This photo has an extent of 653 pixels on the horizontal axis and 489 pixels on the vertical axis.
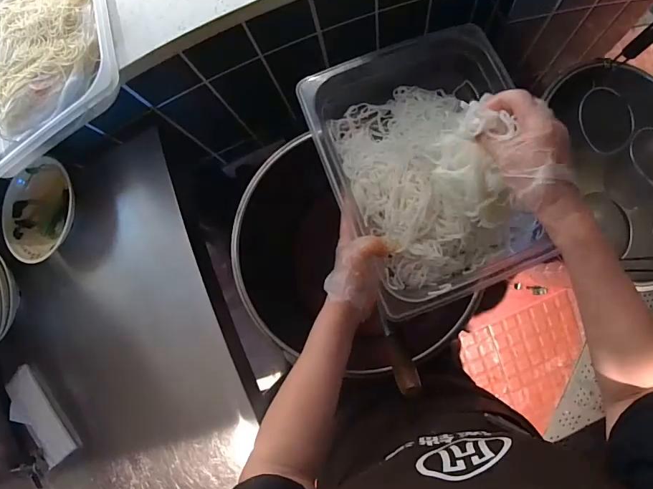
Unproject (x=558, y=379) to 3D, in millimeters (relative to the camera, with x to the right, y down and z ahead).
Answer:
(754, 437, 1238)

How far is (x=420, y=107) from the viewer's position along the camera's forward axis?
573mm

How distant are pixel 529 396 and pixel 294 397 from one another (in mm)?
1107

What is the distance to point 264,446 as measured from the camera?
42.2 cm

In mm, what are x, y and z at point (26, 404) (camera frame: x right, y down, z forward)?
(-529, 272, 597)

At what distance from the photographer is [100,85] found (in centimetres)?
39.1

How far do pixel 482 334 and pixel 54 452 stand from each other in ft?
3.895

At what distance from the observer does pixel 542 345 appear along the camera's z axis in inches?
49.56

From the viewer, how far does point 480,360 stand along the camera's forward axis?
1.283 meters

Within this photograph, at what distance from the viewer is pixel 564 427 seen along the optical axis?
3.973ft

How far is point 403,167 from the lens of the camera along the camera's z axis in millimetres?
542

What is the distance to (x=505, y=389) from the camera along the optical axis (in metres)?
1.260

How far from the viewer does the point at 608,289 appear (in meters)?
0.330

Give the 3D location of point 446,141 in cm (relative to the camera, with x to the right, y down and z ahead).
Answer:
(12.5, -10.8, 43.8)
